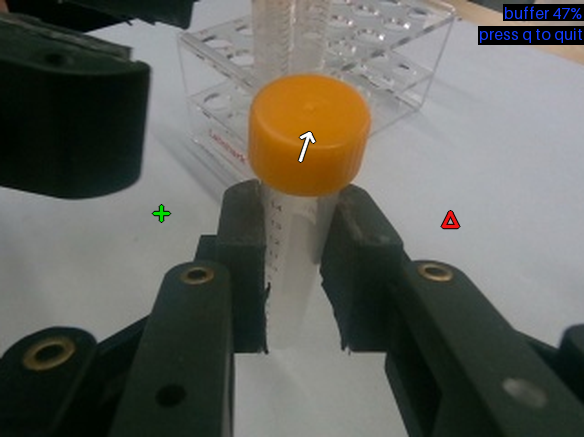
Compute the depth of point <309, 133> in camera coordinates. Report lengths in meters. I'd estimate 0.065 meters.
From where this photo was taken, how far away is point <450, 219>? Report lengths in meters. Close to 0.238 meters.
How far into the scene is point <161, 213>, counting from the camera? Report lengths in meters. That's 0.226 meters.
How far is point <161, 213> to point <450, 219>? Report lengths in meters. I'd say 0.168 meters.
